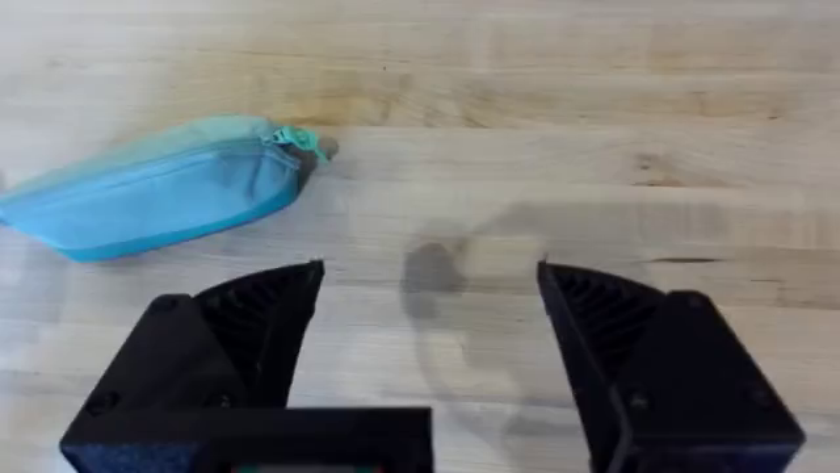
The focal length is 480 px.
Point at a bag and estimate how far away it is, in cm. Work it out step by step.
Pixel: (156, 197)
Edges: (21, 231), (319, 142)
Span in pixels = √((319 − 21)² + (231 − 142)²) = 311 px
Real span ≈ 24.0 cm
Distance from the camera = focal length × real span ÷ span in pixels = 480 × 24.0 ÷ 311 = 37.0 cm
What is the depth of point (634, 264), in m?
0.383
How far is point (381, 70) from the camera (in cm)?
41.4
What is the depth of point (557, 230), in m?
0.391
